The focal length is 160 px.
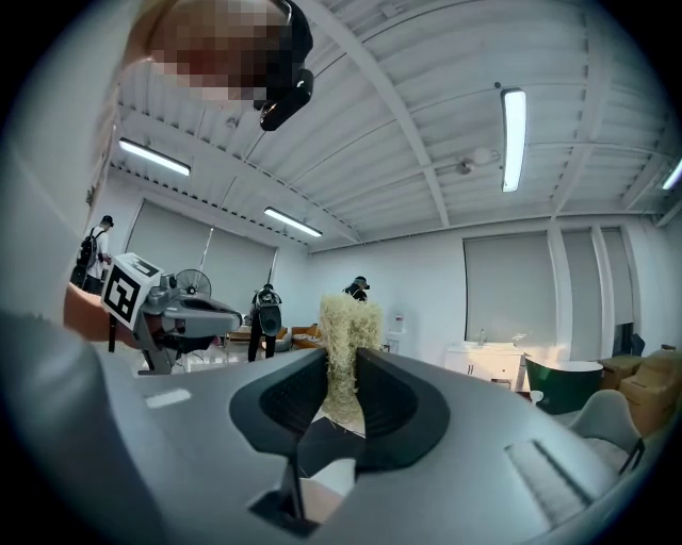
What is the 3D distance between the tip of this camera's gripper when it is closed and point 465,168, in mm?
1772

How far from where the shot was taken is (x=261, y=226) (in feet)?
11.901

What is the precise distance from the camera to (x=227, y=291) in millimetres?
3161

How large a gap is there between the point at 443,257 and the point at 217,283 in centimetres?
456.8

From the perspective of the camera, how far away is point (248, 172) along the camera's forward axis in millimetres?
1755

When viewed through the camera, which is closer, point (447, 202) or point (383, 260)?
point (447, 202)

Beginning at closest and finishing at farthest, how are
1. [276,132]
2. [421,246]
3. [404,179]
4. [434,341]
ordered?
1. [276,132]
2. [404,179]
3. [434,341]
4. [421,246]

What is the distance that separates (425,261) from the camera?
2644 millimetres

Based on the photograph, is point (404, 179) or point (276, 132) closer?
point (276, 132)

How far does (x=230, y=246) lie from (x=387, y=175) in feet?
11.742

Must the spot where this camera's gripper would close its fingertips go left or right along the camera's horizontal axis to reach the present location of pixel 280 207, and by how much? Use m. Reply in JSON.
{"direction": "left", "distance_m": 1.140}

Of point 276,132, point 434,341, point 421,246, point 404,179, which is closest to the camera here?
point 276,132

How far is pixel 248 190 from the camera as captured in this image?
90.13 inches

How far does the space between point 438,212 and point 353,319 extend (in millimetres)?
2864

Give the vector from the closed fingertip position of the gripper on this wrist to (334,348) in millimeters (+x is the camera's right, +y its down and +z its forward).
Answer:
(1, -2, -11)

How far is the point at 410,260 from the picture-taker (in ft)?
9.206

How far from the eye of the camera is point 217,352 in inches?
87.56

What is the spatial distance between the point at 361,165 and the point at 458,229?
1.986 meters

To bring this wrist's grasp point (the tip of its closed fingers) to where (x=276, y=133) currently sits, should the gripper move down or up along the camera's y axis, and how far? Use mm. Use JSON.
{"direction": "up", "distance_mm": 1479}

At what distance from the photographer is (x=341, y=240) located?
378.6 cm

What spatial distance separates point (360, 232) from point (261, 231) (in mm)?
2406

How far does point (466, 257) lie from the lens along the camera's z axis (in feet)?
7.412

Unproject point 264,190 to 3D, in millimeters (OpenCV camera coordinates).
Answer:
(-1102, -1120, 1989)

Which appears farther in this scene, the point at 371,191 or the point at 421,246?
the point at 421,246

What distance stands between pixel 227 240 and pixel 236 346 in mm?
2383

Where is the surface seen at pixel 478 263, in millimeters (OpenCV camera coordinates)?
(2176, -94, 2111)

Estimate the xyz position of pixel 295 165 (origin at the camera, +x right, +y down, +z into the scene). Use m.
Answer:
(-0.596, -1.311, 1.767)
